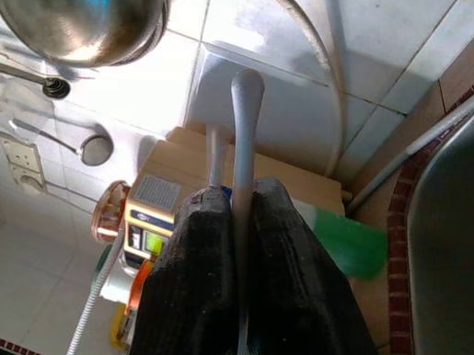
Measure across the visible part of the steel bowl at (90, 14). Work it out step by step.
Actual size: about 16.3 cm
Endpoints: (1, 14), (160, 14)
Size in the image = 160 - 1 = 159 px
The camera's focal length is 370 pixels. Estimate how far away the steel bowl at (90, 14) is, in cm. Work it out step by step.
Distance from the camera = focal length * actual size / size in the image = 370 * 16.3 / 159 = 37.9 cm
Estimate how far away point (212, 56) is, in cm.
47.1
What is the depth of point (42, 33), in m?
0.376
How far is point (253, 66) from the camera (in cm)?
46.2
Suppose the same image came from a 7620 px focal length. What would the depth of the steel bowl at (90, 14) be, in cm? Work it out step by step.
Distance from the camera = focal length * actual size / size in the image = 7620 * 16.3 / 159 = 781.2 cm
